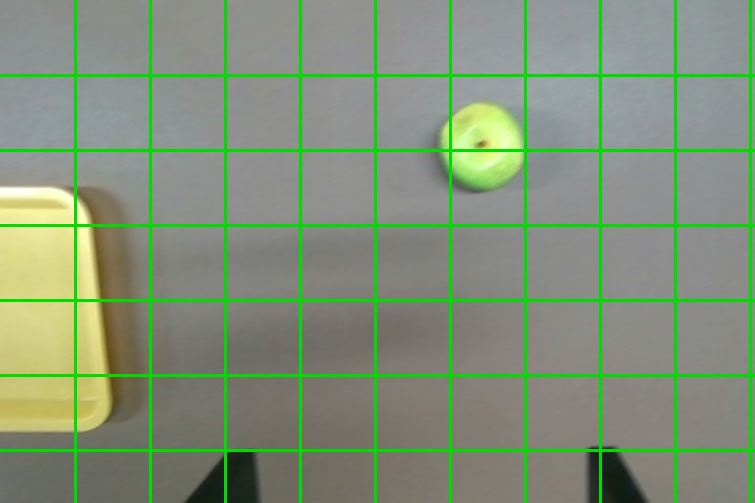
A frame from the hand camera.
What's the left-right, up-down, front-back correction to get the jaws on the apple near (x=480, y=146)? Right 0.033 m, up 0.117 m, forward 0.360 m
